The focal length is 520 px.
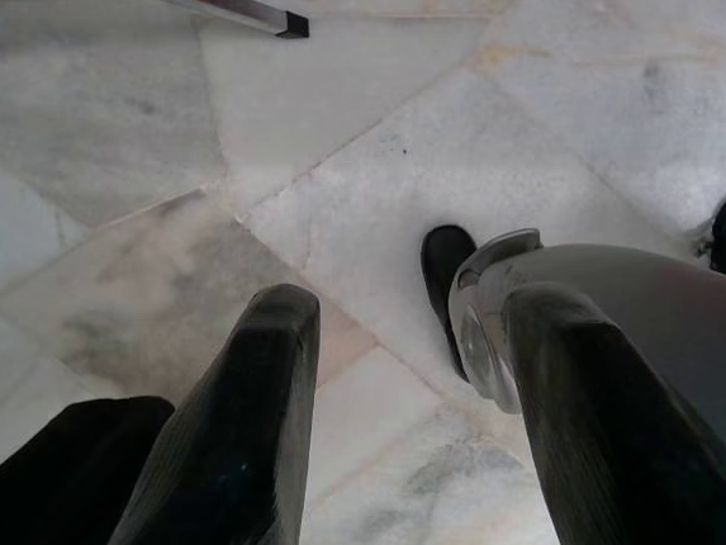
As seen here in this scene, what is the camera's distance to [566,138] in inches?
23.24

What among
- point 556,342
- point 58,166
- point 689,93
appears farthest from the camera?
point 58,166

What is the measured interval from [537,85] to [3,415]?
2.671 ft

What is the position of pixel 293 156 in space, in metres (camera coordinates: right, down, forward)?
(-0.083, -0.138, 0.617)

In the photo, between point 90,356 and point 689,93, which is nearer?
point 689,93

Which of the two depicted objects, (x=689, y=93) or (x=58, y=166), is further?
(x=58, y=166)

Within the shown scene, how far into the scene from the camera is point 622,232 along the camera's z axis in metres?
0.600

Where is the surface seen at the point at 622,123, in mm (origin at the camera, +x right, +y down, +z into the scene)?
(300, -172, 584)

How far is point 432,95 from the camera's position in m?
0.594

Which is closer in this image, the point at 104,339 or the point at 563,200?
the point at 563,200

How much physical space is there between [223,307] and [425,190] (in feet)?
0.948

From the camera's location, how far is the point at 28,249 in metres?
0.668

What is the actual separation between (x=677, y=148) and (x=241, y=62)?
517 mm

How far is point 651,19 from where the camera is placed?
0.566m

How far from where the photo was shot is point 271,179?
2.045 ft

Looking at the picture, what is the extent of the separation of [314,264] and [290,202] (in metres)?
0.081

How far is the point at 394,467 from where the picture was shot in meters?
0.663

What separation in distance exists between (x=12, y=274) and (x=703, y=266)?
863 millimetres

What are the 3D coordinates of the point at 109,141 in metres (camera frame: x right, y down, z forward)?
(-0.309, -0.160, 0.634)

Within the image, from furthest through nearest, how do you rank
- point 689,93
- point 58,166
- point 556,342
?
point 58,166
point 689,93
point 556,342

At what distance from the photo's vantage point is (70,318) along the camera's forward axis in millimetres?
677

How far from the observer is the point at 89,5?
1.999ft

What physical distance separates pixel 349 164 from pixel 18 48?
1.383ft
